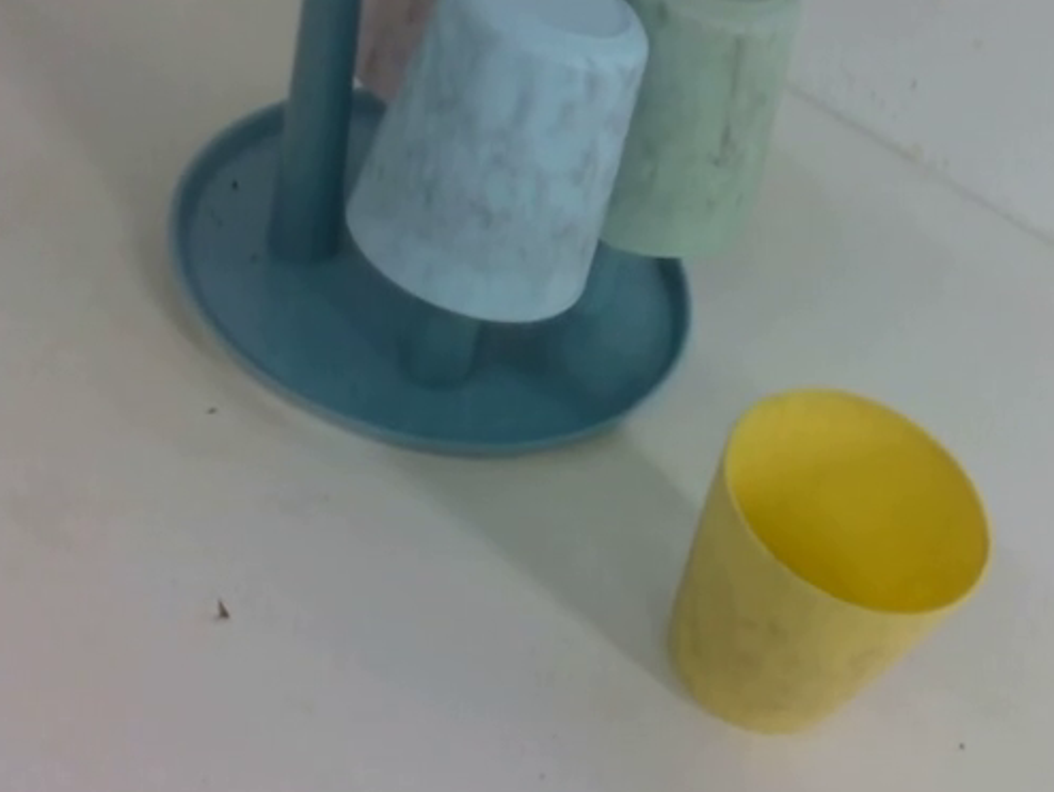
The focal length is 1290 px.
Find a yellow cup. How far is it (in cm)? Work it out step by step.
Location: (841, 532)
Opposite edges: (768, 731), (891, 413)
Apparent size = sqrt((891 - 768)**2 + (731 - 413)**2) = 341 px
True size ~ 10.1 cm
Depth = focal length * true size / apparent size = 1290 * 10.1 / 341 = 38.2 cm
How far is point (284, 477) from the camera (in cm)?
40.3
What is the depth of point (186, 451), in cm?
39.8
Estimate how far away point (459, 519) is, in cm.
41.2
